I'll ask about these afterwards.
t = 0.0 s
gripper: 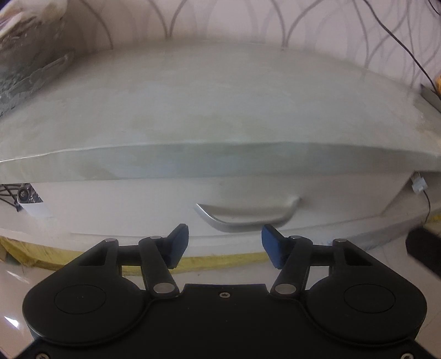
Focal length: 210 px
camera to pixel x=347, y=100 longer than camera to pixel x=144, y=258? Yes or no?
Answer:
yes
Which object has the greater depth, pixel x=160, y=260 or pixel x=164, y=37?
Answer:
pixel x=164, y=37
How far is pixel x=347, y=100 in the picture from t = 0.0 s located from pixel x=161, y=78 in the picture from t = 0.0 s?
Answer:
roughly 21.9 centimeters
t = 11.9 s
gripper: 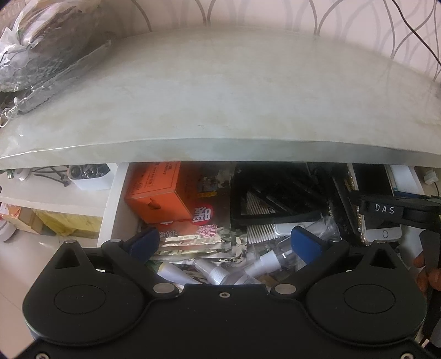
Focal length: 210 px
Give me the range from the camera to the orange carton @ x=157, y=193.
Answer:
roughly 17.8 centimeters
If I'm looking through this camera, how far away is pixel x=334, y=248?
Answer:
roughly 8.1 centimeters
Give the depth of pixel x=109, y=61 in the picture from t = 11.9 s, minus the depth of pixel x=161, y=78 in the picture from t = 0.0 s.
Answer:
5.5 centimeters
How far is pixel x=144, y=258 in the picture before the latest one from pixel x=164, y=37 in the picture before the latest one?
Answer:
roughly 44.0 centimeters
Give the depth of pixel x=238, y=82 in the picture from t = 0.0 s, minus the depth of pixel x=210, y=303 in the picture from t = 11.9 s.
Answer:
14.0 centimeters
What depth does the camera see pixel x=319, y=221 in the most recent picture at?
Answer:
roughly 20.8 centimeters
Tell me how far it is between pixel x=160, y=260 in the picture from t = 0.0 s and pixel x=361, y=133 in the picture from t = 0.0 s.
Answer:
roughly 18.3 centimeters
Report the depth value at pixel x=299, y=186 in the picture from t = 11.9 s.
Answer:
roughly 23.1 centimeters
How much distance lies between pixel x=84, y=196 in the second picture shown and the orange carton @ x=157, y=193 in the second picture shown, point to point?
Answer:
roughly 20.8 centimeters
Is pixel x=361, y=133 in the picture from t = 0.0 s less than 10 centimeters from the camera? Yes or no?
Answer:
no
